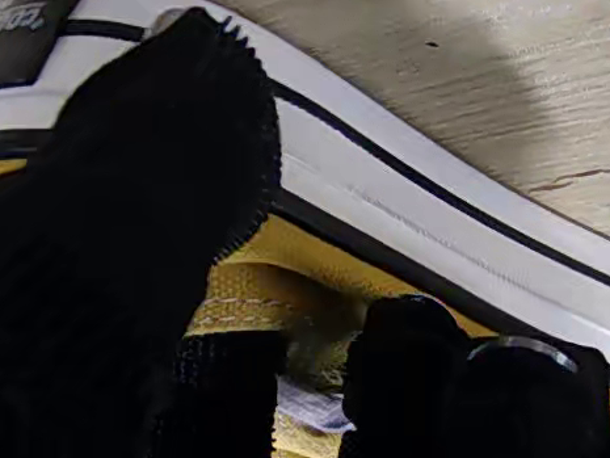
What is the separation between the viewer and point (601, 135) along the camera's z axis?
0.406 feet

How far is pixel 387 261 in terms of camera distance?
0.423 ft

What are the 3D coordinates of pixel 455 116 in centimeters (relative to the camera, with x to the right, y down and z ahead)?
(2.7, -2.0, 12.7)

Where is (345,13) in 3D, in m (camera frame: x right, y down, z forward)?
(0.006, -0.032, 0.110)

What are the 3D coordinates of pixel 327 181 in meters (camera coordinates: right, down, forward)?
(0.004, -0.008, 0.125)

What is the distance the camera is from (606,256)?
152mm

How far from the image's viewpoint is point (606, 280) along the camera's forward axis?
14.9 cm

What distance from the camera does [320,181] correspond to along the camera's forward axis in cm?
12.5

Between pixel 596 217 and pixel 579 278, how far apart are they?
1.4 centimetres

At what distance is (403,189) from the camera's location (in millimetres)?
132

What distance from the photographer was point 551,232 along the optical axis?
146 mm

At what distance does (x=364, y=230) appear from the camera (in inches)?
5.02

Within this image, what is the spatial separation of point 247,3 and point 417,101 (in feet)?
0.11

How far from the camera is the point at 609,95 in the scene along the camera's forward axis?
11.5 cm

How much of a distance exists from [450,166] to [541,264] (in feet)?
0.09
